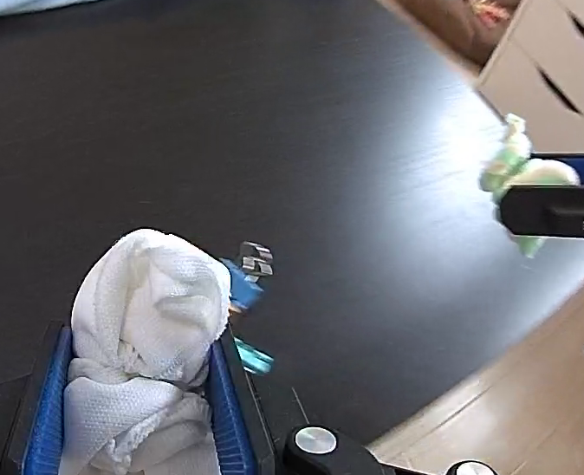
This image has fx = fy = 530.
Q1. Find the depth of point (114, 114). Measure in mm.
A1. 324 mm

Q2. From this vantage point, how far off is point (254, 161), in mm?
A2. 335 mm

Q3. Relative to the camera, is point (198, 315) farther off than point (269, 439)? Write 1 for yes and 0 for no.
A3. 1

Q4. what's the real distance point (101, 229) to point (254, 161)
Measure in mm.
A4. 108 mm

